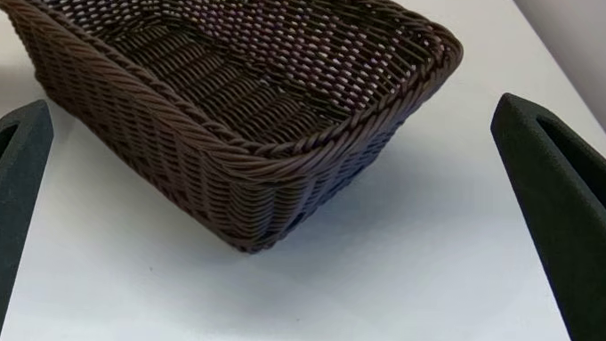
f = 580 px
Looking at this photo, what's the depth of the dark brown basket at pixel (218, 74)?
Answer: I'd say 510 millimeters.
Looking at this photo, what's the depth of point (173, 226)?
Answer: I'd say 373 millimeters.
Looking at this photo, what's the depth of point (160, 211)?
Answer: I'd say 379 millimeters.
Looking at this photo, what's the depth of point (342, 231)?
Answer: I'd say 406 millimeters.
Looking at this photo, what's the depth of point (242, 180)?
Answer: I'd say 299 millimeters.
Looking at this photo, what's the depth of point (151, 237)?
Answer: I'd say 361 millimeters.
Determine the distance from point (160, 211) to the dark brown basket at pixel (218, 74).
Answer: About 174 millimeters apart.
